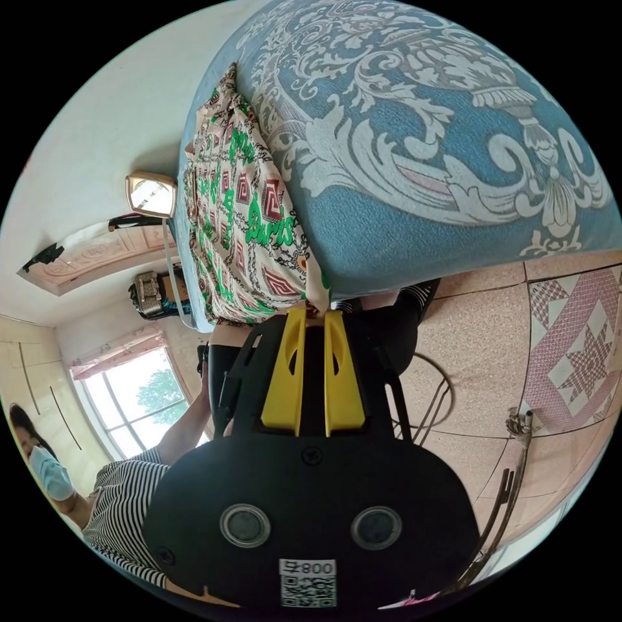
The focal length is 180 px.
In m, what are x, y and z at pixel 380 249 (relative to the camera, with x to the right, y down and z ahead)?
(0.042, -0.040, 0.101)

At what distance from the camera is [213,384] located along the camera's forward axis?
0.392m

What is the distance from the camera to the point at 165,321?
97.13 inches

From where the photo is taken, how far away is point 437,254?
8.6cm

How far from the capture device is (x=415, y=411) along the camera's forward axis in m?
0.680

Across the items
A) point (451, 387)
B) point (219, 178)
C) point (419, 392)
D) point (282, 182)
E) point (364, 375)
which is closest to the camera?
point (364, 375)

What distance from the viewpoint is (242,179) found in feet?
0.586

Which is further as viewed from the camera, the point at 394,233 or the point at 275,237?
the point at 275,237

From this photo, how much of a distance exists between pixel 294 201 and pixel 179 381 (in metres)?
3.670

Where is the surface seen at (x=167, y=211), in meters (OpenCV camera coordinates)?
(-0.992, -0.714, 0.886)

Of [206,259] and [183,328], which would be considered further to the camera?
[183,328]

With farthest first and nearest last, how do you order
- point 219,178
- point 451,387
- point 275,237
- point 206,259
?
point 451,387, point 206,259, point 219,178, point 275,237

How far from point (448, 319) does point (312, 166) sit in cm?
60.4

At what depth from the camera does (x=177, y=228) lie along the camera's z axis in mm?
917

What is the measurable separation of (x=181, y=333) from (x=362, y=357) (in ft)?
11.311

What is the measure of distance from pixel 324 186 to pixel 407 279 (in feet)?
0.287

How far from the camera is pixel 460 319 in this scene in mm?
460

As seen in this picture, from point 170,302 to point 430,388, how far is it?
2.848 metres

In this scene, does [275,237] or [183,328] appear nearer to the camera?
[275,237]

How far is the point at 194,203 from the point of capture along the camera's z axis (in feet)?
1.374

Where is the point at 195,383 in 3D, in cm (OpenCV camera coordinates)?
(-212.4, 124.1, 277.7)

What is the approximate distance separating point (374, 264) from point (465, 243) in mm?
58

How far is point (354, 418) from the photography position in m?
0.060
